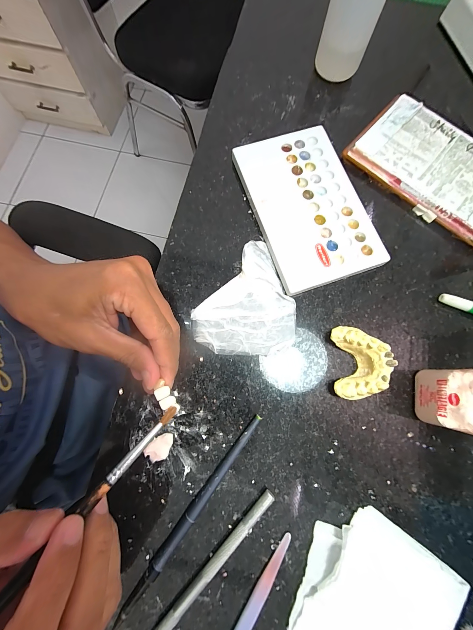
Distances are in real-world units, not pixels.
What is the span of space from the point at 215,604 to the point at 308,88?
46.9 centimetres

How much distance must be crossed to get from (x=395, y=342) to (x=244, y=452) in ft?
0.51

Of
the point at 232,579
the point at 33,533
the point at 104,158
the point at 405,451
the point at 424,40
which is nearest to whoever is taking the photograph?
the point at 33,533

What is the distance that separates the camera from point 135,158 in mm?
1217

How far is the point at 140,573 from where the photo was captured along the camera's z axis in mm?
158

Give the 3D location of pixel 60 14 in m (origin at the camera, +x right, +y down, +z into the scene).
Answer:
(-0.606, -1.030, 0.837)

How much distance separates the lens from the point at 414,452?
0.595ft

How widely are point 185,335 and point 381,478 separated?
189 mm

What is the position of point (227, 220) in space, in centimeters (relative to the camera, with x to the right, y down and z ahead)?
(-0.9, -8.9, 22.6)

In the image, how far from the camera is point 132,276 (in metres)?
0.15

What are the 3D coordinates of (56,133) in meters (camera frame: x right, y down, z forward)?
(-0.901, -0.898, 1.190)

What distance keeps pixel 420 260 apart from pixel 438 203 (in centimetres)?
5.3

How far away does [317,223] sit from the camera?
8.51 inches

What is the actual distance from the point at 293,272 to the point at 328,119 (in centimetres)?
18.1

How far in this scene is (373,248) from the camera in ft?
0.69

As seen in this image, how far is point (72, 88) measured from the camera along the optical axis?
1.00 meters

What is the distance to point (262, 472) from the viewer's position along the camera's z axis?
0.18 metres

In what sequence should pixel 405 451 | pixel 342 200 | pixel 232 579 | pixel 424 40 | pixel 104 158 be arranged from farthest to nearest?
pixel 104 158 > pixel 424 40 > pixel 342 200 > pixel 405 451 > pixel 232 579

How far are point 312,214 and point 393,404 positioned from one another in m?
0.17

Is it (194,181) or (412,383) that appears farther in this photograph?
(194,181)

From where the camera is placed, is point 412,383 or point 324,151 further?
point 324,151

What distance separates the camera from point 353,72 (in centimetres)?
26.0

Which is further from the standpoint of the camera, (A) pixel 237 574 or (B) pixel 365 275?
(B) pixel 365 275
